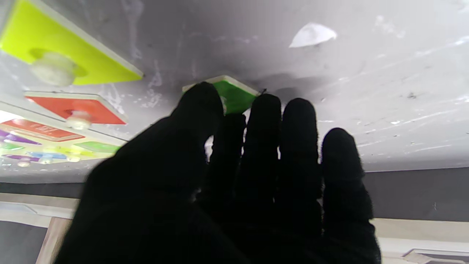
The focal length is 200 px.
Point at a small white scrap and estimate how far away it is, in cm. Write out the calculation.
Position in the image: (315, 33)
Edge pixels: (294, 36), (333, 30)
Size in pixels = √((333 − 294)² + (36 − 30)²) = 39 px
True size ≈ 1.4 cm
Depth = focal length × true size ÷ size in pixels = 200 × 1.4 ÷ 39 = 7.2 cm
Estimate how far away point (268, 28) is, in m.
0.073
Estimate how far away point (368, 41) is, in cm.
7.9
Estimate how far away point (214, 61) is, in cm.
8.9
